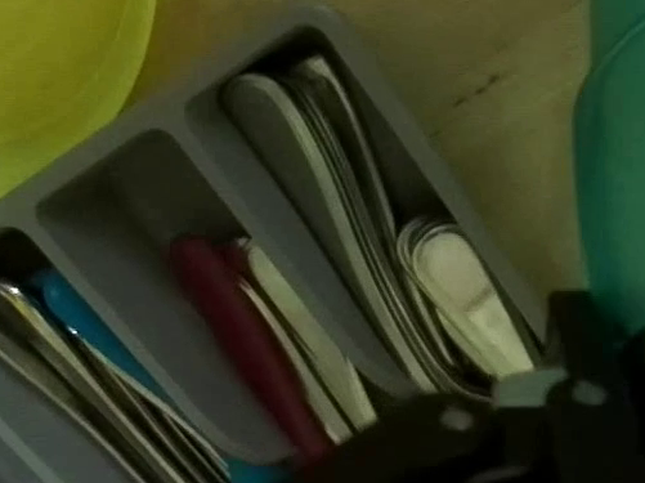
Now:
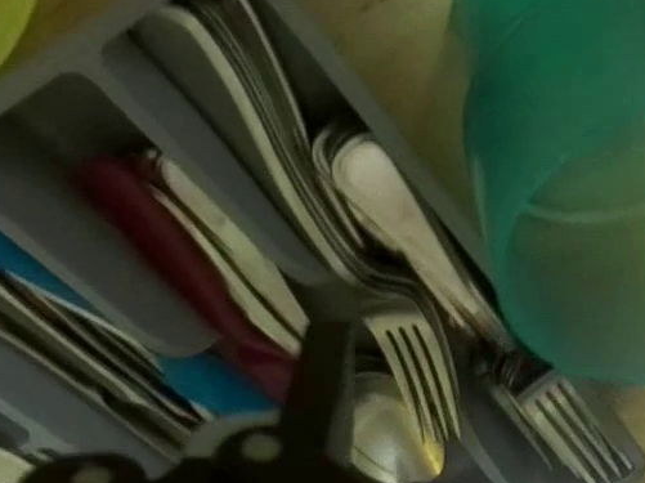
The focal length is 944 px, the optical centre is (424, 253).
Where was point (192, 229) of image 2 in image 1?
[275, 325]
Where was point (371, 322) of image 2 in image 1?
hidden
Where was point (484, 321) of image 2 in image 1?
hidden
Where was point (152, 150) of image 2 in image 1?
[242, 236]
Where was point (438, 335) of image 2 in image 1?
hidden
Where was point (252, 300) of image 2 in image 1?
[330, 411]
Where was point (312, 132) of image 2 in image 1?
[399, 224]
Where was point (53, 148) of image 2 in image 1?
[149, 229]
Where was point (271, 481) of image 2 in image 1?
on the gripper
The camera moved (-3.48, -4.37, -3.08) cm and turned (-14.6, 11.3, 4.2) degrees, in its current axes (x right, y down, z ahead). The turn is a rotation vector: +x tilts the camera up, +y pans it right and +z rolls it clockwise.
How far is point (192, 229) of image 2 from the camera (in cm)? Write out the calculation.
Match in image 1: (275, 325)
Lens distortion: small
With the camera's turn undone = (275, 325) rotated by (14.6, -11.3, -4.2) degrees = (68, 98)
Disparity in y = 98 - 229 = -131 px
Pixels from centre = 98 - 253 = -155 px
Depth = (focal length * move down - pixels from centre * move ahead) / disparity = (944 * (-4.37) - (-155) * (-3.08)) / (-131) = (-4125.28 - 477.4) / (-131) = -4602.68 / (-131) = 35.1 cm
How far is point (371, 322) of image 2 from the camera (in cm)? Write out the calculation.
Match in image 1: hidden, so can't triangulate
Depth by eye: about 37.6 cm
